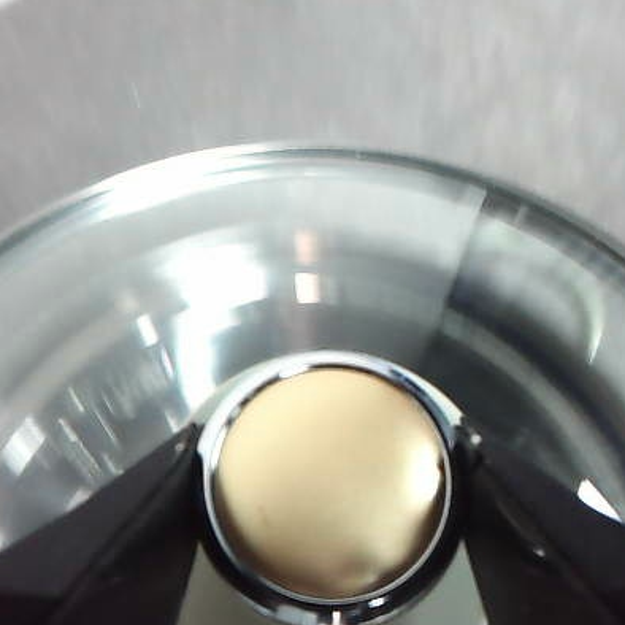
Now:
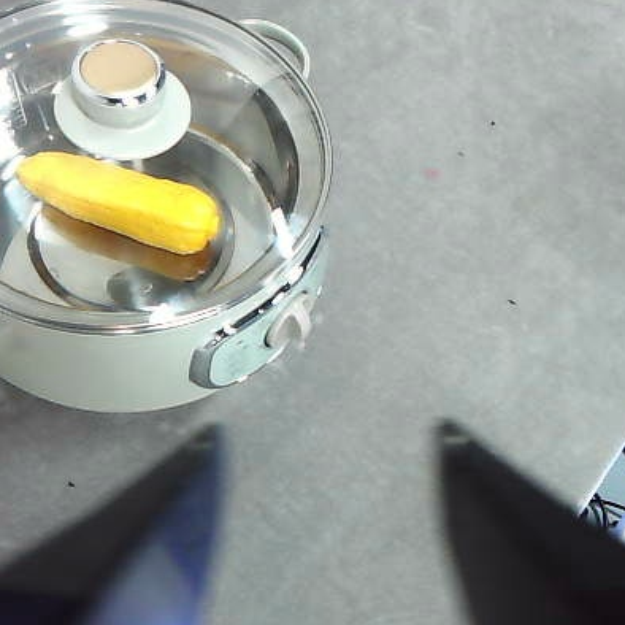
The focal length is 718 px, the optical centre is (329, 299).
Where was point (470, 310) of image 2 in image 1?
out of view
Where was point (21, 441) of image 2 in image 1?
out of view
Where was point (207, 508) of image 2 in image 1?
on the gripper
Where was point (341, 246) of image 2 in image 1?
hidden
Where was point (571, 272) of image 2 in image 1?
out of view
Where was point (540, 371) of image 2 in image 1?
out of view
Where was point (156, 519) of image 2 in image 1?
on the gripper
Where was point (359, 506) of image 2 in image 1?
out of view
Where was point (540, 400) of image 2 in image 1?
out of view
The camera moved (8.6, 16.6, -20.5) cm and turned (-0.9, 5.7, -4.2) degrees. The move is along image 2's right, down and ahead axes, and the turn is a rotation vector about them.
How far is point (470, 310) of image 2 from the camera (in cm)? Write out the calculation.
Same point in image 1: out of view, so can't triangulate
Depth ≈ 55.8 cm
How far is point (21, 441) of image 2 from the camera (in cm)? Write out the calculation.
Same point in image 1: out of view, so can't triangulate
Depth ≈ 46.1 cm
